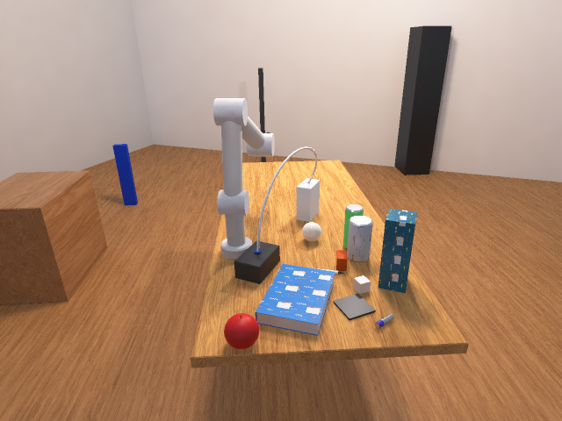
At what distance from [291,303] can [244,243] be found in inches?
12.13

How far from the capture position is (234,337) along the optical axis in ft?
2.458

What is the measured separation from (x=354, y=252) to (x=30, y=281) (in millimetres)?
1699

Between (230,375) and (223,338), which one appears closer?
(223,338)

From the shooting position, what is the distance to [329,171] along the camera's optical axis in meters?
1.854

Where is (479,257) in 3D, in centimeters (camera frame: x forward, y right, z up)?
(230.7, 121.1, -28.7)

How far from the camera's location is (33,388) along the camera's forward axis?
146.7 centimetres

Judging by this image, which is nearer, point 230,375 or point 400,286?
point 400,286

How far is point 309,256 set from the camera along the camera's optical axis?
1119 mm

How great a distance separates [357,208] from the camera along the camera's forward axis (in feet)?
3.629

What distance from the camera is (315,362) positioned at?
1565 millimetres

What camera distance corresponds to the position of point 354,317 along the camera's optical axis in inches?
33.91

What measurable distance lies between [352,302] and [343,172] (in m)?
1.022

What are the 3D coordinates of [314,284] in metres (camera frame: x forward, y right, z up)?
(0.935, 0.084, -0.184)

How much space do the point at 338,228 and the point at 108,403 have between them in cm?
106.8

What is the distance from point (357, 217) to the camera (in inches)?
42.27

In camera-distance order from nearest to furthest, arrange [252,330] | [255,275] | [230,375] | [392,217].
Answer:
[252,330], [392,217], [255,275], [230,375]

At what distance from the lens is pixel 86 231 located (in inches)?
85.98

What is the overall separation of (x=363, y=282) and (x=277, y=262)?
0.256 m

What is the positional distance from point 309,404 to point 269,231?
2.189ft

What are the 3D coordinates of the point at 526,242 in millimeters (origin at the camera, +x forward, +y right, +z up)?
(2468, 1606, -210)

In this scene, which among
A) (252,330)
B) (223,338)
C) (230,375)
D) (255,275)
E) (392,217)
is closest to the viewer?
(252,330)

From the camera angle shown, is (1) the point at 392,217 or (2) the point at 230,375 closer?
(1) the point at 392,217
